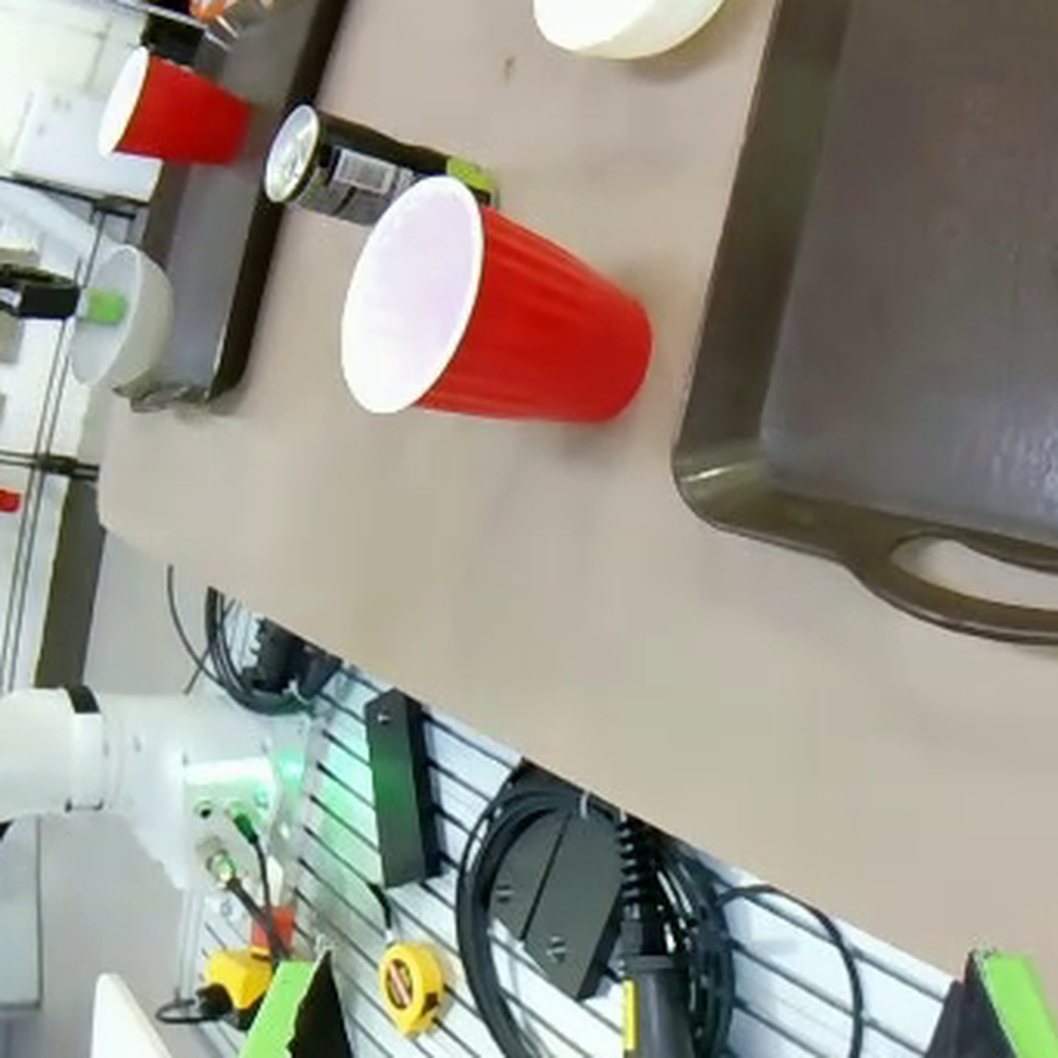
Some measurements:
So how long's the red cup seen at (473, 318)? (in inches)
5 inches

